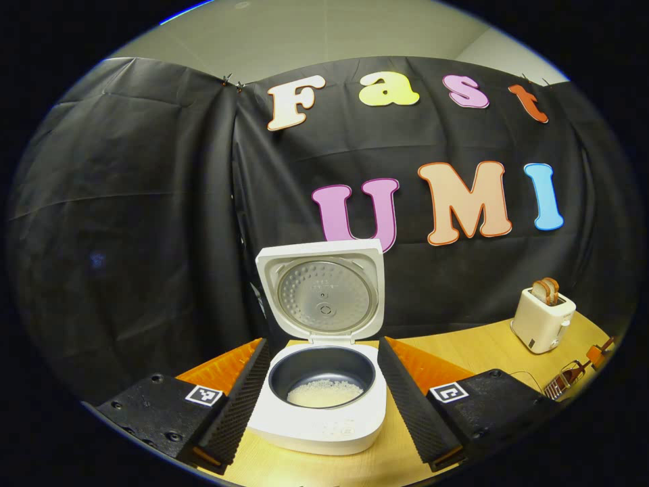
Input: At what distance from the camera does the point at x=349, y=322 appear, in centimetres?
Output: 39 centimetres.
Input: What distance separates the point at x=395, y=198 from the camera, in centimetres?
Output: 64 centimetres.
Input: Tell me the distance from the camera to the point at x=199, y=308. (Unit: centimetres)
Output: 55 centimetres.
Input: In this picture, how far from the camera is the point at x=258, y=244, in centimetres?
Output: 73 centimetres.
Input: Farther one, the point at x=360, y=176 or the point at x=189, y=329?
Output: The point at x=360, y=176.
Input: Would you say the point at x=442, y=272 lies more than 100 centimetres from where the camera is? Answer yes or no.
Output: No.
